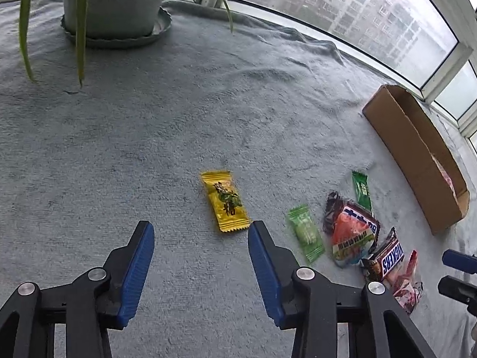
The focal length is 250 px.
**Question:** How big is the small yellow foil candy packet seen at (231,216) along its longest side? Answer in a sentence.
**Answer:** Measured along its longest side, the small yellow foil candy packet seen at (231,216) is about 4.8 cm.

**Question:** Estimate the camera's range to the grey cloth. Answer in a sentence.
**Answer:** The distance between the camera and the grey cloth comes out to 14.5 cm.

